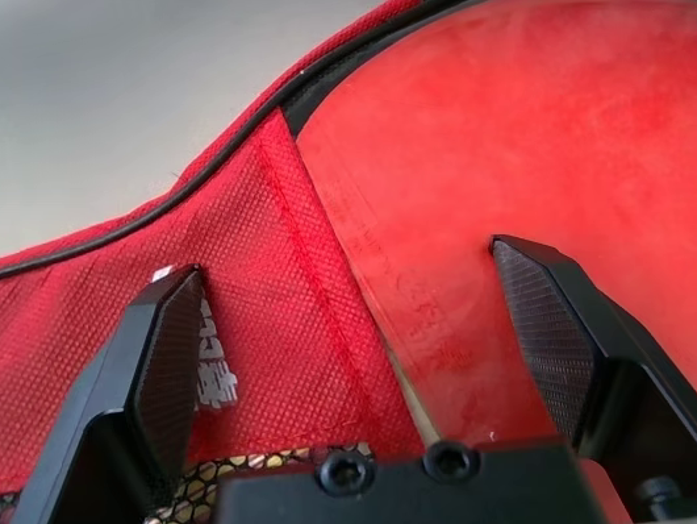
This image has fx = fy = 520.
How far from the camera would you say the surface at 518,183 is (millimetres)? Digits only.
135
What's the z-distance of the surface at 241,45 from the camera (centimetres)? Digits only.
15.5
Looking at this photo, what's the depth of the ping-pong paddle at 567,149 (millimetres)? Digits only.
138
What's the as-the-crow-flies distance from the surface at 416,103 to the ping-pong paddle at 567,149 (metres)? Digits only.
0.042
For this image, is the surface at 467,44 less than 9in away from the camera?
yes
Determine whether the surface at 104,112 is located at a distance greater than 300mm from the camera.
no
